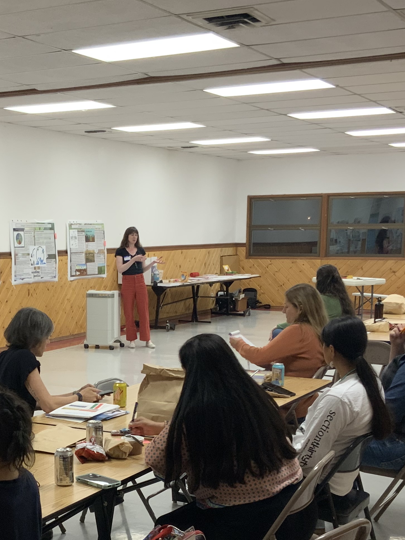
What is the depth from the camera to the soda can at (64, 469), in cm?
305.5
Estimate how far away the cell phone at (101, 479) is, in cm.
305.1
